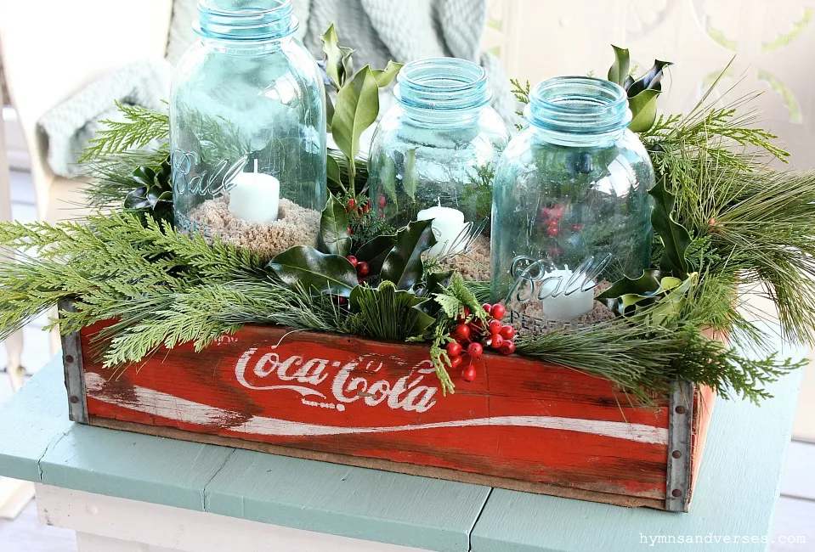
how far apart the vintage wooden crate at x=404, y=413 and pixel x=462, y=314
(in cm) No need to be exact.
Approx. 9 cm.
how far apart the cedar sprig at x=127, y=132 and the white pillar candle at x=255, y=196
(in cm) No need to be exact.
Approx. 21 cm.
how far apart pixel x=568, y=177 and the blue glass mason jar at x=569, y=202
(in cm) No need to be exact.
Approx. 2 cm.
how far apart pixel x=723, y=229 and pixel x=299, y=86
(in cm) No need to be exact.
Approx. 36 cm.
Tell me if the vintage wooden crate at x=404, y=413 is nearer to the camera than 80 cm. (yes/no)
No.
